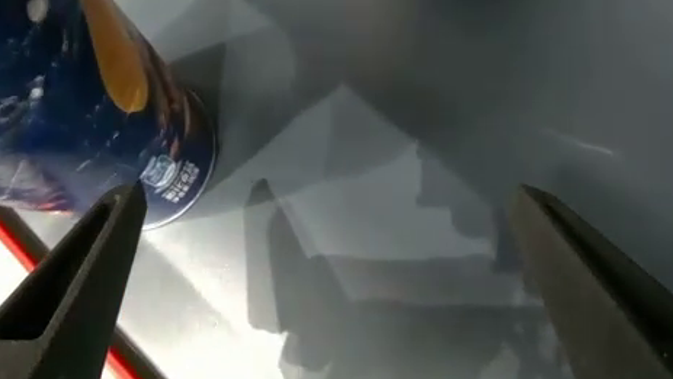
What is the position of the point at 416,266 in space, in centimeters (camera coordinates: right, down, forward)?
(3.2, 3.2, 19.7)

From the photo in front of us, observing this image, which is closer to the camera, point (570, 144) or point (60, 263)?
point (60, 263)

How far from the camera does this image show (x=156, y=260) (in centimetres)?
20.0

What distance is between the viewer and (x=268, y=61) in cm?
22.0

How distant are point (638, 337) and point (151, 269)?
0.176 metres

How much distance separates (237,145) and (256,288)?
0.064m

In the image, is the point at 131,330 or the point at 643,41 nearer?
the point at 131,330

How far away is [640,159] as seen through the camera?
20.5 centimetres

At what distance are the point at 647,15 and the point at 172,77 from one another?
20.3 centimetres

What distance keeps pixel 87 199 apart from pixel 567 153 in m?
0.185

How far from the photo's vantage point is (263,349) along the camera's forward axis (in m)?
0.190

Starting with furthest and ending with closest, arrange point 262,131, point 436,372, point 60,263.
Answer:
point 262,131, point 436,372, point 60,263

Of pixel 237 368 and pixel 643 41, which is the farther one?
pixel 643 41

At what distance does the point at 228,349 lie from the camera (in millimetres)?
190

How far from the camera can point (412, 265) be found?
0.197 metres

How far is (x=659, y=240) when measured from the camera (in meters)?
0.197

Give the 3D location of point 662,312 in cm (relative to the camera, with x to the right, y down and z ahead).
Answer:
(5.6, 2.1, 8.6)

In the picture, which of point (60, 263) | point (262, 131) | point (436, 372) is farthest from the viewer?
point (262, 131)

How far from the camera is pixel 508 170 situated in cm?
20.5

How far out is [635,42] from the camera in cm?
21.7

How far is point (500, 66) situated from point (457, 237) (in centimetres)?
7.9

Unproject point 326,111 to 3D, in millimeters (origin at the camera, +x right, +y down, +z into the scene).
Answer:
(-5, -35, 214)

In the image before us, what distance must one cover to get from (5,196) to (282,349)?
4.59 inches
